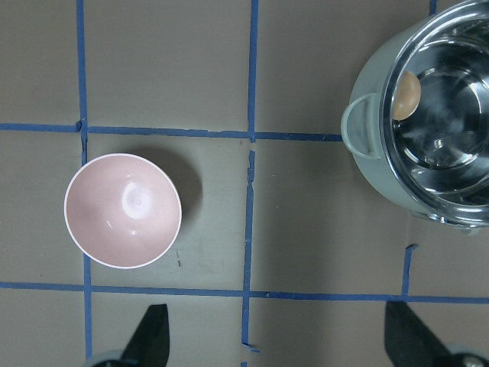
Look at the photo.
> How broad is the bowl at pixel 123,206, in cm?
14.7
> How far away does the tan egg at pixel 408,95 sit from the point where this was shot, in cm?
42.2
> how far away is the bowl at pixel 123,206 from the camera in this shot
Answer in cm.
50.8
